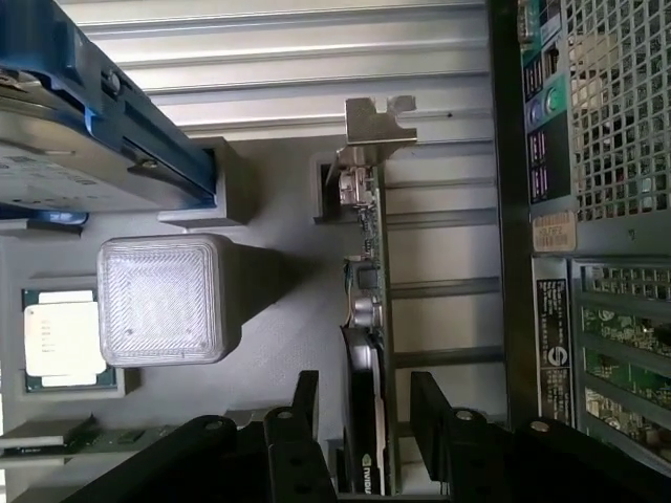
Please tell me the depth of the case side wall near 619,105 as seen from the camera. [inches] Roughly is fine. Estimated at 6 in.
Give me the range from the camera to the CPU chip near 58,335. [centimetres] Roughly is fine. Somewhere near 21 cm.
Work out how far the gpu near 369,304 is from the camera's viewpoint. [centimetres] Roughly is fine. It's about 16 cm away.
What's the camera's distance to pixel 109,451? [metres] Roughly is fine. Pixel 109,451 sits about 0.20 m away.
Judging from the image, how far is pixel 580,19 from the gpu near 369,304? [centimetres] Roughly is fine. Best guess: 15 cm.
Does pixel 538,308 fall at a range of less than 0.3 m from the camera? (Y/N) Y
